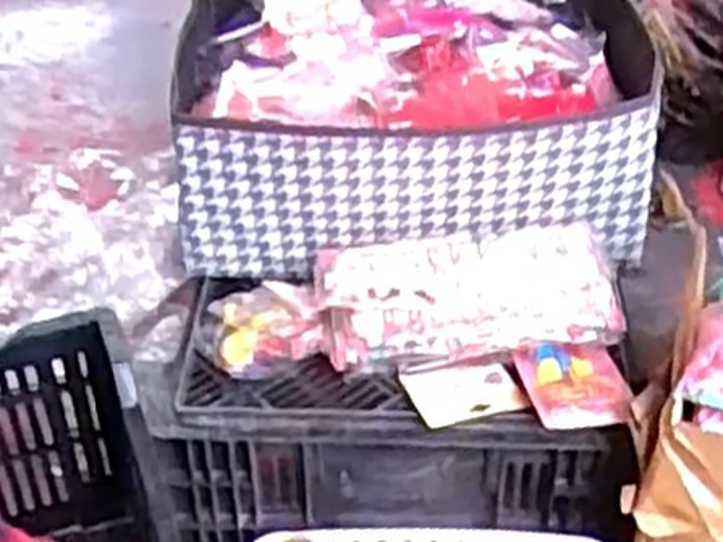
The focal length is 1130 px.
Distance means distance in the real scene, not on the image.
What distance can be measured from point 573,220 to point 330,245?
0.209 m

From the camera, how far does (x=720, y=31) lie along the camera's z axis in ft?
5.717

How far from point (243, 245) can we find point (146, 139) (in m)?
0.641

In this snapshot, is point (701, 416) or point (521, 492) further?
point (521, 492)

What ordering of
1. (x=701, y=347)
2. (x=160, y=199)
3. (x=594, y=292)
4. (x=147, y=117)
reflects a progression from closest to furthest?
(x=701, y=347), (x=594, y=292), (x=160, y=199), (x=147, y=117)

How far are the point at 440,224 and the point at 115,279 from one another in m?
0.407

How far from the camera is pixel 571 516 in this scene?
3.051 ft

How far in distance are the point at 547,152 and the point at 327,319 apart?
220 millimetres

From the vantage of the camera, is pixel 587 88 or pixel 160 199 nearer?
pixel 587 88

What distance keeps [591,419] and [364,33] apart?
0.429 meters

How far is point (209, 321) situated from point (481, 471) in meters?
0.255

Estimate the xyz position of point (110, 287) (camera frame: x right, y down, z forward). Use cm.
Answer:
(-26.2, 1.7, 119.8)

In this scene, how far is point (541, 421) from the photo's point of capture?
0.848 meters

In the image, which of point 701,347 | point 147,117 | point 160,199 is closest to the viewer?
point 701,347

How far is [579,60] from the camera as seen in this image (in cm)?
97.9

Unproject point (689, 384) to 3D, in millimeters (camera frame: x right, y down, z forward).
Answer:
(224, 77, 758)

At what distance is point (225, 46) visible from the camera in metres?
1.042

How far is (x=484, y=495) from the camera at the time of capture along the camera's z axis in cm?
92.7

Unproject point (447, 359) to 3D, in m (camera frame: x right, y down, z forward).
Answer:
(0.069, 0.071, 0.905)

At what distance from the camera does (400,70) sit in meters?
0.965

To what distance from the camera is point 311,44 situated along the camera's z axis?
1.006 meters

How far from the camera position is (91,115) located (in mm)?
1698
